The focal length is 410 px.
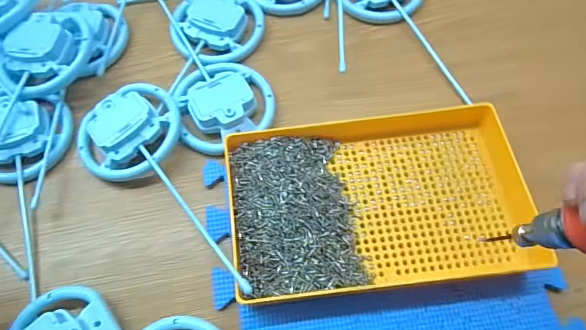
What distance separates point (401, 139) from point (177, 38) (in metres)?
0.263

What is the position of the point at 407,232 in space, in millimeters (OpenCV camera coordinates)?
(97, 58, 355)

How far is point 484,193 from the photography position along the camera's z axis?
1.219 ft

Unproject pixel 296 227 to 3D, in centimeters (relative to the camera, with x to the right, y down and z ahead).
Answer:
(0.2, 5.0, 32.7)

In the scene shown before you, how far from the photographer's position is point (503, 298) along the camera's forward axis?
346 mm

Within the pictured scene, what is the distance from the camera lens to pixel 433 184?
374 millimetres

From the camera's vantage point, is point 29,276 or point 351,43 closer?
point 29,276

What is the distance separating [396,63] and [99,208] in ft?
1.172

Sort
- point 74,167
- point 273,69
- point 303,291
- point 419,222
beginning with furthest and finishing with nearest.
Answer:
point 273,69
point 74,167
point 419,222
point 303,291

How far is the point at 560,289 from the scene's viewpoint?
1.166 feet

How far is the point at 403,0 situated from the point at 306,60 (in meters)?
0.133

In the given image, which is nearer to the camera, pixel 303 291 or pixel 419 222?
pixel 303 291

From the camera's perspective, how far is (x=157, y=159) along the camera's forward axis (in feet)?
1.218

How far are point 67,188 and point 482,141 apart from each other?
0.402 m

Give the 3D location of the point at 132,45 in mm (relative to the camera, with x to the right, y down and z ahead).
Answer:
(-190, -141, 469)

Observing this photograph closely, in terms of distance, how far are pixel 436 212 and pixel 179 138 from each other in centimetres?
24.6

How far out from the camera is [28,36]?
39.4 cm

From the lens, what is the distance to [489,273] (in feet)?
1.137

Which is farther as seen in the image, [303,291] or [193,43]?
[193,43]

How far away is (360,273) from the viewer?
333mm

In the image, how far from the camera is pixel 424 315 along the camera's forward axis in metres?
0.338

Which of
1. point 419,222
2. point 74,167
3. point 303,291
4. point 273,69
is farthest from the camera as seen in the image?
point 273,69

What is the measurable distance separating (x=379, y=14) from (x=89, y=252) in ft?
1.295
